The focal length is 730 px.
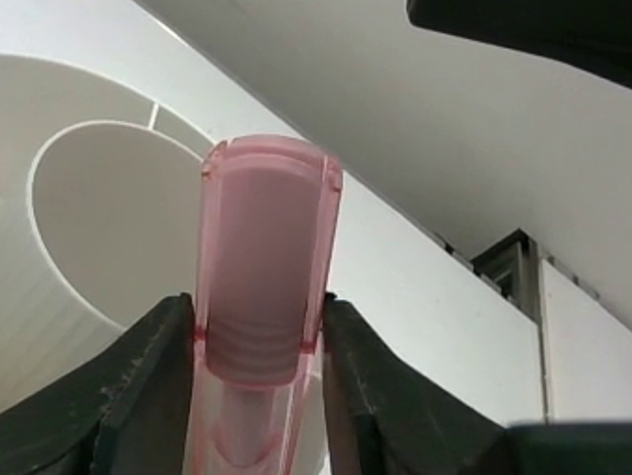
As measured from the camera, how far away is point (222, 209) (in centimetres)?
13.6

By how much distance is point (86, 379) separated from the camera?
0.332 feet

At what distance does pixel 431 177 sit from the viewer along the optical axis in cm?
55.4

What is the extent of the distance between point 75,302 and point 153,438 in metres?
0.039

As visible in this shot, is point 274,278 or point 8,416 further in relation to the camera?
point 274,278

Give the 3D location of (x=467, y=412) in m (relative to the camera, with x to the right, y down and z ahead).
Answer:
(0.018, 0.021, 0.090)

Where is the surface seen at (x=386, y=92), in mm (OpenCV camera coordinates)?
(49, -102, 515)

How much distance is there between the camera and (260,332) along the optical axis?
0.473ft

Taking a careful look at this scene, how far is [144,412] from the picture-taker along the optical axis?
0.107 meters

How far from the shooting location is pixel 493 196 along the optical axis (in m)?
0.556

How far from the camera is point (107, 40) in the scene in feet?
1.265

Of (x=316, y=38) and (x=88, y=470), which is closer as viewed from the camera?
(x=88, y=470)

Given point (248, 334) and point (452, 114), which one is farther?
point (452, 114)

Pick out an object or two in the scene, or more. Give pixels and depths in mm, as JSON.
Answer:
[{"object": "translucent pink plastic highlighter", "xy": [265, 248], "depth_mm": 139}]

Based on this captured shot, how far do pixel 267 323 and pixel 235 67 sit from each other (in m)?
0.400

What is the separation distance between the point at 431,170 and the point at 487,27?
0.422 m

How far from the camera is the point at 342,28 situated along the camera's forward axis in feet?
1.613

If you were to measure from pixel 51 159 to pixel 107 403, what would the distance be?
0.085 m
